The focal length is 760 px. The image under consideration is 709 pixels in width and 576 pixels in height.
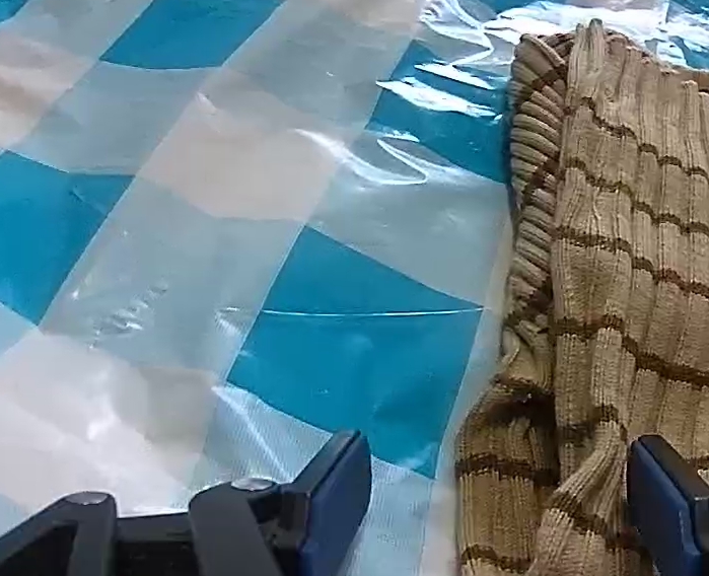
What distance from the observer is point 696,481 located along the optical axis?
106 mm

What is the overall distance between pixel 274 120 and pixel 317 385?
0.341 ft

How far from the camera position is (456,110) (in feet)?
0.885

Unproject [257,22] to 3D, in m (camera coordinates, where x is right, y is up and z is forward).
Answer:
(-0.041, 0.103, 0.285)

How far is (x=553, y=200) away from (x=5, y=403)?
0.164 m

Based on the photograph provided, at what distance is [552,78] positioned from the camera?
0.256 m

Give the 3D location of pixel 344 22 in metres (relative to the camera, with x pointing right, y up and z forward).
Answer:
(-0.007, 0.105, 0.291)

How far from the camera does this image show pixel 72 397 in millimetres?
172

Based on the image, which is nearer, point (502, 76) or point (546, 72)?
point (546, 72)

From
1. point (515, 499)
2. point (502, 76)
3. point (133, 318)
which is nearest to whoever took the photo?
point (515, 499)

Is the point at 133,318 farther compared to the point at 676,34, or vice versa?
the point at 676,34

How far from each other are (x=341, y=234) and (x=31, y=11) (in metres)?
0.184

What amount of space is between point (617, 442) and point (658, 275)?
0.200 feet

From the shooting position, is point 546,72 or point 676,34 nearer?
point 546,72

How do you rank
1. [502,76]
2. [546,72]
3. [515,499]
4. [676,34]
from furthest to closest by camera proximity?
[676,34]
[502,76]
[546,72]
[515,499]

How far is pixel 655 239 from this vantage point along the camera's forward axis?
21.0cm

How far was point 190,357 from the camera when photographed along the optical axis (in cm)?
18.8

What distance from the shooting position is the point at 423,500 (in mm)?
173

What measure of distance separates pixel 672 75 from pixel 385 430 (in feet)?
0.657

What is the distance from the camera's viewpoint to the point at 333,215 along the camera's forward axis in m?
0.227

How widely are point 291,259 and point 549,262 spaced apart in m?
0.072

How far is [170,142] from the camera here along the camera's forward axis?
9.47 inches

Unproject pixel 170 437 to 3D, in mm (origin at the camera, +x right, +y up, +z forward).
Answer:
(-43, -34, 170)
